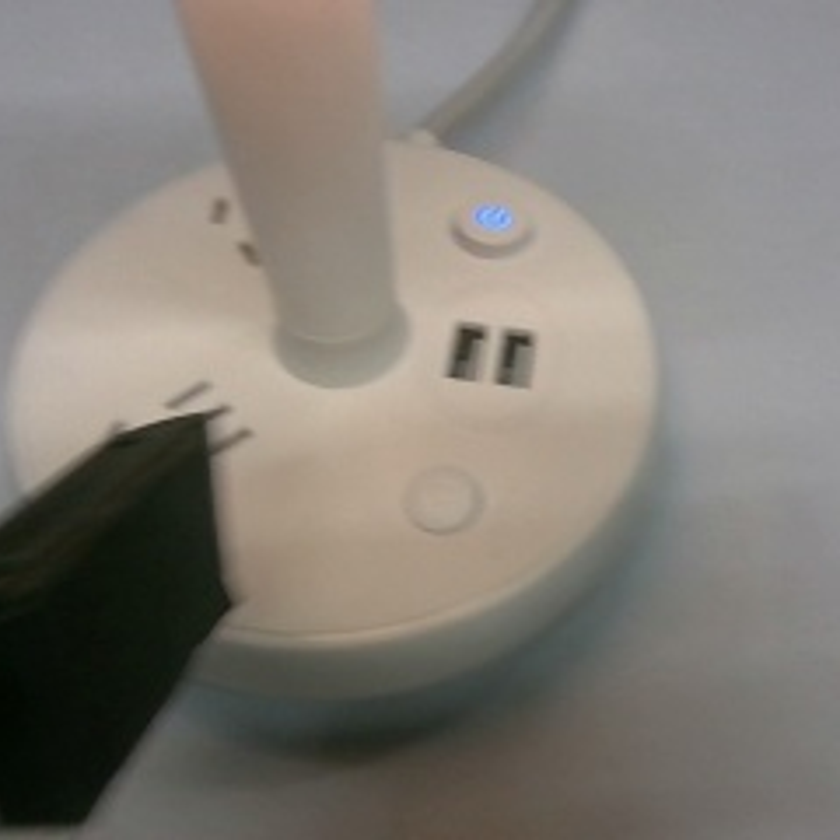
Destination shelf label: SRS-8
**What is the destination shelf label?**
The destination shelf label is SRS-8.

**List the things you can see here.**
White round base, stem, cable, outlets, USB ports, buttons, dark gripper finger

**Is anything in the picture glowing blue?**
Yes, the power symbol on one of the buttons is glowing blue.

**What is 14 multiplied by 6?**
84

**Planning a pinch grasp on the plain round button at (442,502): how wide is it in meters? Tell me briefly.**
The plain round button at (442,502) is approximately 0.012m in width.

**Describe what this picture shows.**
A round white base with a stem, power outlets, two USB ports and two buttons sits on a pale surface, with a dark gripper finger at the lower left.

